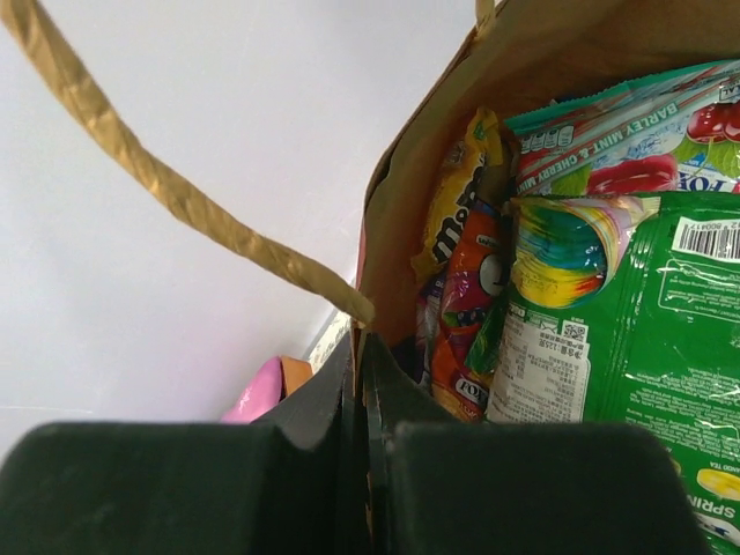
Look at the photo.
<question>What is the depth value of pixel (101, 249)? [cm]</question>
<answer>52.5 centimeters</answer>
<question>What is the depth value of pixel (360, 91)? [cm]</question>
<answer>54.6 centimeters</answer>
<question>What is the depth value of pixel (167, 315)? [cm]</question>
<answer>59.7 centimeters</answer>
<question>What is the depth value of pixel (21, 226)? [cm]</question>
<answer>48.2 centimeters</answer>
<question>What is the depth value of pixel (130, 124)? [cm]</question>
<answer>47.3 centimeters</answer>
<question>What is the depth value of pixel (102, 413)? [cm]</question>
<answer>63.5 centimeters</answer>
